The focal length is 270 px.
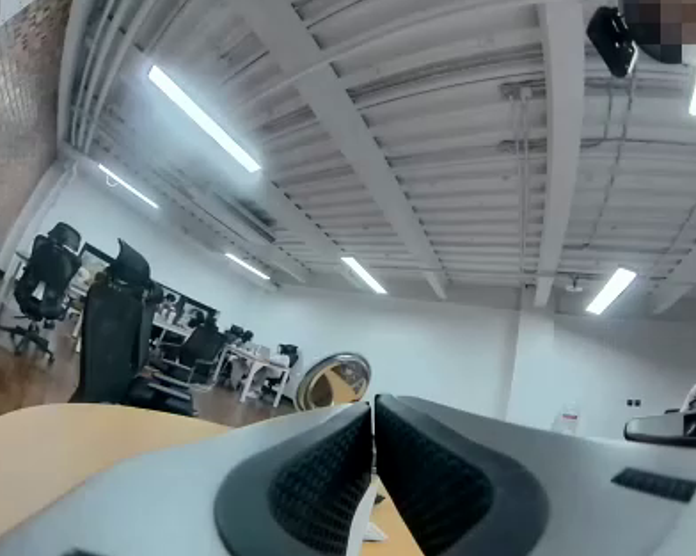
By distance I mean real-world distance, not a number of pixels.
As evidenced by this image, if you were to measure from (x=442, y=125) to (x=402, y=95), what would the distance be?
1.324ft

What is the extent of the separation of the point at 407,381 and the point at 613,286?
3.112 m

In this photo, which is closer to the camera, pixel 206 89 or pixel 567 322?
pixel 206 89

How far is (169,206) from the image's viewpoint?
4.070 m

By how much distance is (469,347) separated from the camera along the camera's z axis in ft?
12.621

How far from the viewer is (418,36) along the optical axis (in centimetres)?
130.2

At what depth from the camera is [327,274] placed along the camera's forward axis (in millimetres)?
5498

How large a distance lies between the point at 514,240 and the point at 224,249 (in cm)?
465.0

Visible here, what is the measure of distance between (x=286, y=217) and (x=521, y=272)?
10.906 ft

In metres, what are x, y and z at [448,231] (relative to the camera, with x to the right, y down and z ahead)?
(1.229, -0.570, 3.123)

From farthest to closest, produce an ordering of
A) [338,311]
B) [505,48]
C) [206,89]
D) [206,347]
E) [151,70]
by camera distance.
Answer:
[338,311]
[206,347]
[206,89]
[151,70]
[505,48]

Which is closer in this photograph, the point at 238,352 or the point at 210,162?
the point at 210,162

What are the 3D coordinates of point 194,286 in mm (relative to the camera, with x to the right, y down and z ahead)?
(-2740, 167, 4495)

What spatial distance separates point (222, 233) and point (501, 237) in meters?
4.416

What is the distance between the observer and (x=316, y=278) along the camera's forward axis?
560.9 centimetres

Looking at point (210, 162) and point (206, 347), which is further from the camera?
point (210, 162)

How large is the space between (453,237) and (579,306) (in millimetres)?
2267

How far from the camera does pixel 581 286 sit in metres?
2.471

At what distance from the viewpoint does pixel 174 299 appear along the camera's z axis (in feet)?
14.035

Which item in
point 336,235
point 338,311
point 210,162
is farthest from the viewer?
point 338,311

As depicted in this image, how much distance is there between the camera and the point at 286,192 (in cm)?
346.4

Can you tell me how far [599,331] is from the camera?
9.413ft

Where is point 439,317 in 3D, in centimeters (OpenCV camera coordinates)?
(150.4, 65.5, 424.7)
